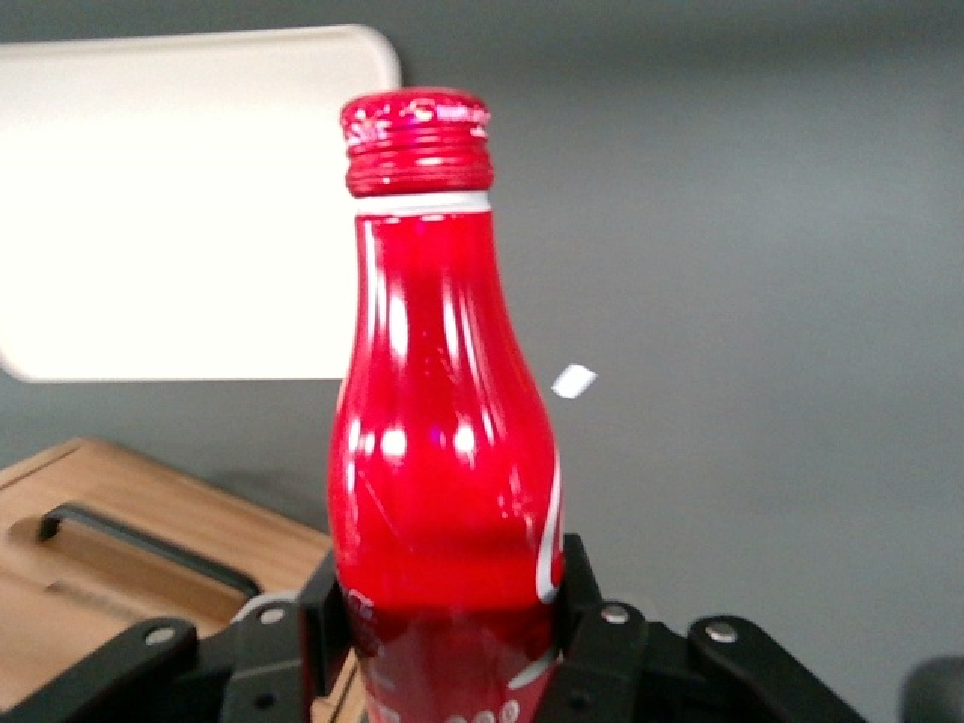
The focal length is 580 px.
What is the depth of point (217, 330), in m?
0.487
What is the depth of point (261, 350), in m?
0.486
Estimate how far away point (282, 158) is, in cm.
44.7
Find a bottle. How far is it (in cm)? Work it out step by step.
Location: (446, 485)
Opposite edges: (337, 408), (540, 404)
Size in the image = sqrt((540 - 337)^2 + (408 - 404)^2) = 203 px
Physical size ≈ 4.1 cm
Depth = focal length * physical size / size in the image = 580 * 4.1 / 203 = 11.7 cm
